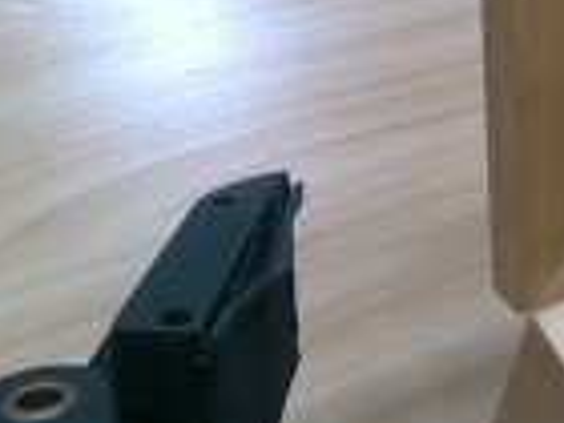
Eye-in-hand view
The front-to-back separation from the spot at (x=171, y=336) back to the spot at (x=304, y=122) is 241 millimeters.
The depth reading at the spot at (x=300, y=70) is 331 millimeters.
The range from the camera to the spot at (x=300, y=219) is 283 millimeters.
